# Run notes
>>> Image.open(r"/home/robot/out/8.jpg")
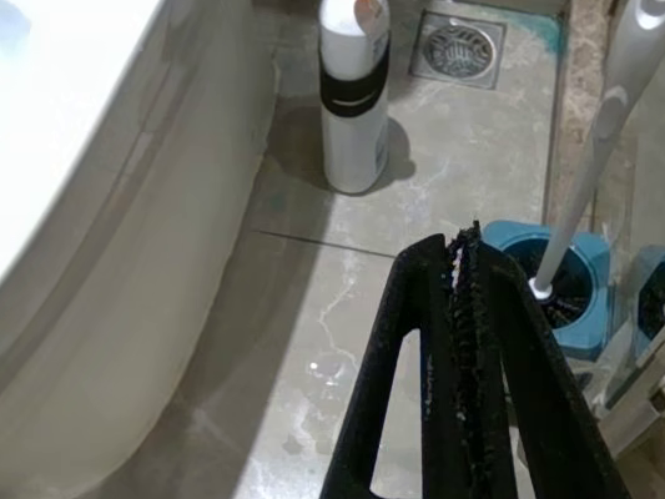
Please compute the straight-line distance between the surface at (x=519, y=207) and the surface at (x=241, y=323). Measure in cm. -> 31.7
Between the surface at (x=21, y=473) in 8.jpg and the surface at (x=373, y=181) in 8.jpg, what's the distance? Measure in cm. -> 44.3
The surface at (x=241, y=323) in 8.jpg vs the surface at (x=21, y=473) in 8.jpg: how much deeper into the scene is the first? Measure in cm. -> 13.9
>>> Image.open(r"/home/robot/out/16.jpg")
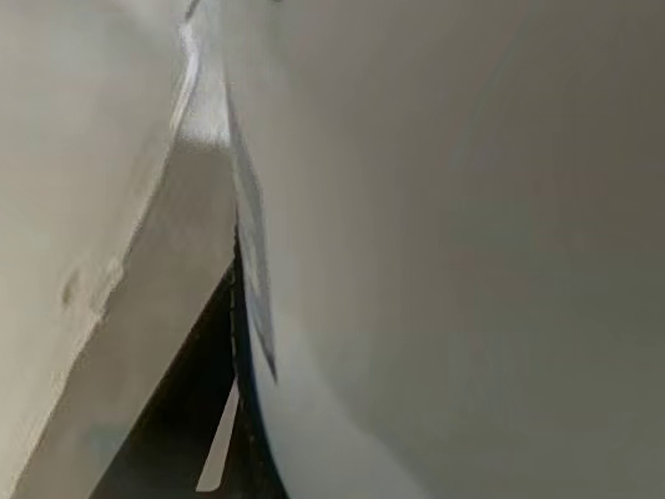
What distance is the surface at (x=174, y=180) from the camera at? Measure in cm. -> 41.6
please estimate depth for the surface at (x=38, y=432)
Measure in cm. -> 36.9
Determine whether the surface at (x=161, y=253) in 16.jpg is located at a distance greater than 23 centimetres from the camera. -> Yes.
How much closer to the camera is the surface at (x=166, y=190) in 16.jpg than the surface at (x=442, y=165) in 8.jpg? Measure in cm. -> 47.2
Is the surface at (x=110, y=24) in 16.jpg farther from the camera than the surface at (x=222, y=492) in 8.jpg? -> No.
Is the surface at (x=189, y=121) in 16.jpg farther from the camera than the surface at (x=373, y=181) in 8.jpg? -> No.
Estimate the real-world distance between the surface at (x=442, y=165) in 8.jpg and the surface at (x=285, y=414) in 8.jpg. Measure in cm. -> 33.1
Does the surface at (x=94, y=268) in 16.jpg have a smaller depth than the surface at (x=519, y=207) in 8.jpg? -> Yes.
